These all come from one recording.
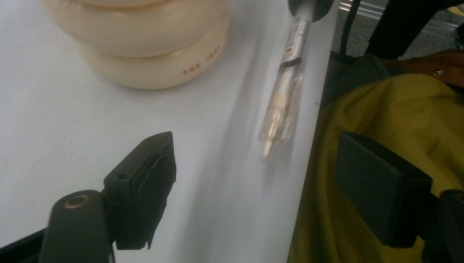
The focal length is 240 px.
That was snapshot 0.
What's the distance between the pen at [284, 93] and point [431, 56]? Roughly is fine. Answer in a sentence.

The real-world distance between the pen at [284, 93] and point [431, 56] is approximately 0.30 meters.

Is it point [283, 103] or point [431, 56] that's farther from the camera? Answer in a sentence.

Looking at point [283, 103] and point [431, 56], the one further back is point [431, 56].

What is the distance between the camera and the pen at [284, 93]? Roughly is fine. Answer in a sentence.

The estimated depth of the pen at [284, 93] from the camera is 0.13 meters.

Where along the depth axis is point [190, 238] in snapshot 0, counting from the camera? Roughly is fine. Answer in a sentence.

The range from the camera to point [190, 238] in snapshot 0 is 0.13 meters.

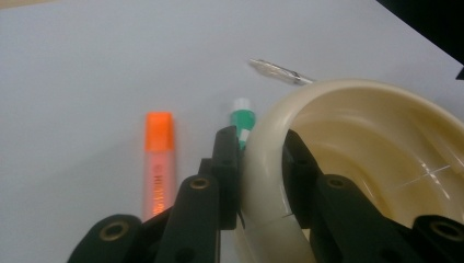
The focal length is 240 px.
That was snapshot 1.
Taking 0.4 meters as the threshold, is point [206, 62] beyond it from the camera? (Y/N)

N.

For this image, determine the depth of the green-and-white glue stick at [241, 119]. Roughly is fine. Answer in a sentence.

The scene depth at the green-and-white glue stick at [241, 119] is 0.22 meters.

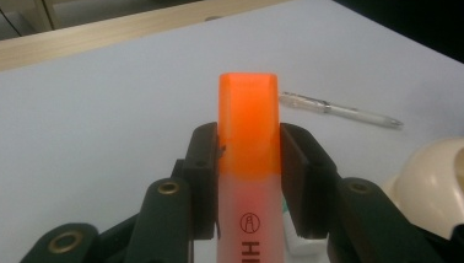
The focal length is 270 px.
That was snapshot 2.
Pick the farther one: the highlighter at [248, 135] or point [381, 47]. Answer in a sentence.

Depth comparison of the highlighter at [248, 135] and point [381, 47]: the farther is point [381, 47].

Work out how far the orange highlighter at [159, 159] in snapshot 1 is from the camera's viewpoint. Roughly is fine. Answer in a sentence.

The depth of the orange highlighter at [159, 159] in snapshot 1 is 0.20 meters.

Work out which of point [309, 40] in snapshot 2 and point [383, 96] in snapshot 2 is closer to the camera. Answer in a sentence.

Measured from the camera, the closer of point [309, 40] in snapshot 2 and point [383, 96] in snapshot 2 is point [383, 96] in snapshot 2.

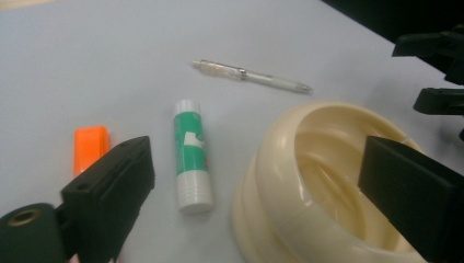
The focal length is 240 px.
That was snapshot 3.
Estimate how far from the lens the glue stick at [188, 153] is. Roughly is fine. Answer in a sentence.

The range from the camera to the glue stick at [188, 153] is 0.19 meters.

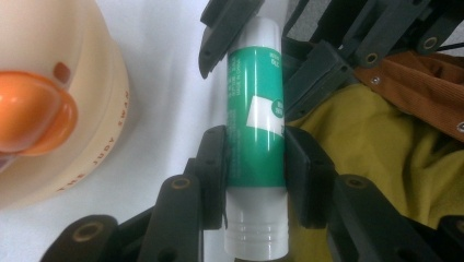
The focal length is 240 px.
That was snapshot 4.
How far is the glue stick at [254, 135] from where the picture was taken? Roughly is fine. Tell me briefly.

The glue stick at [254, 135] sits 0.08 meters from the camera.

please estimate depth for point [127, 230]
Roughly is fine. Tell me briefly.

Point [127, 230] lies at roughly 0.06 meters from the camera.

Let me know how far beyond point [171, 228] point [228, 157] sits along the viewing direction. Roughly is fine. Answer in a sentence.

Point [228, 157] is farther from the camera than point [171, 228] by 0.03 meters.

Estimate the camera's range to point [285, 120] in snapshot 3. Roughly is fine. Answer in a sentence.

The camera is separated from point [285, 120] in snapshot 3 by 0.13 meters.

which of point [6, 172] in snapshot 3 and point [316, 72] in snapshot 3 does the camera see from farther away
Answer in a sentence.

Between point [316, 72] in snapshot 3 and point [6, 172] in snapshot 3, the one that lies farther from the camera is point [316, 72] in snapshot 3.

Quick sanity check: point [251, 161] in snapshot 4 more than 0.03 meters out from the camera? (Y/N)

Y.

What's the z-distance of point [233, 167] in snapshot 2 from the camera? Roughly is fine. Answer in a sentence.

From where the picture was taken, point [233, 167] in snapshot 2 is about 0.08 meters away.

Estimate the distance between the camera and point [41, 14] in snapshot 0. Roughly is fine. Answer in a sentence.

From where the picture was taken, point [41, 14] in snapshot 0 is about 0.18 meters away.

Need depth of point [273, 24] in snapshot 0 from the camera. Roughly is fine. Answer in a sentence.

The distance from the camera to point [273, 24] in snapshot 0 is 0.19 meters.

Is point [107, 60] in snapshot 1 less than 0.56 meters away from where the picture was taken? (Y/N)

Y.

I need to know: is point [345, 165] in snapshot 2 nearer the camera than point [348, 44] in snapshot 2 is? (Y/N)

Y.

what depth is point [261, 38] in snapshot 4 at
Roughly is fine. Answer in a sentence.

In camera coordinates, point [261, 38] in snapshot 4 has a depth of 0.09 meters.

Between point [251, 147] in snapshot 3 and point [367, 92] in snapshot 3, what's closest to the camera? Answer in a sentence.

The nearer to the camera, of point [251, 147] in snapshot 3 and point [367, 92] in snapshot 3, is point [251, 147] in snapshot 3.

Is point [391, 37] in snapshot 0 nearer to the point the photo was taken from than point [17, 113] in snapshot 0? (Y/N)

N.

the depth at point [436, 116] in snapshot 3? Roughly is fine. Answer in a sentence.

Point [436, 116] in snapshot 3 has a depth from the camera of 0.32 meters.

